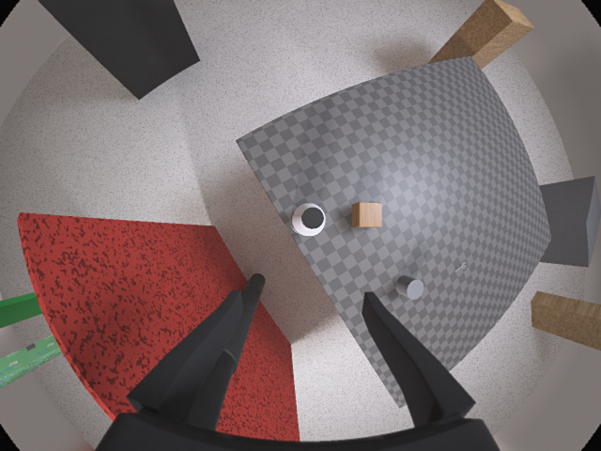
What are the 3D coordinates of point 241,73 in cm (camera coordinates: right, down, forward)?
(-41.4, -107.0, 129.1)

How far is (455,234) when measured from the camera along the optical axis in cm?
48.3

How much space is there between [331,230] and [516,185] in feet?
2.342

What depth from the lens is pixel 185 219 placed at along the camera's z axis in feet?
4.098

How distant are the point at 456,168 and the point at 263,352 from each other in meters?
0.950

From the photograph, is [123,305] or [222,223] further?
[222,223]

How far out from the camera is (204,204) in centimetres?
126.0

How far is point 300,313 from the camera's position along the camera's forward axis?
1292mm

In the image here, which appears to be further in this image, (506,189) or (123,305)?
(506,189)

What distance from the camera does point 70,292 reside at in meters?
0.202

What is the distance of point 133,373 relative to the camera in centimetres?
23.7

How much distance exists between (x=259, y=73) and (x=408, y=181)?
137.6cm

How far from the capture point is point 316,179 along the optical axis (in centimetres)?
45.7

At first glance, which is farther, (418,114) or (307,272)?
(307,272)

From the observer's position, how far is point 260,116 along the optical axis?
1296 mm

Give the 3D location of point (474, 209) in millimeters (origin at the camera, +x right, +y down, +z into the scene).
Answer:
(485, -46, 491)

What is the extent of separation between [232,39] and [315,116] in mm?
1588
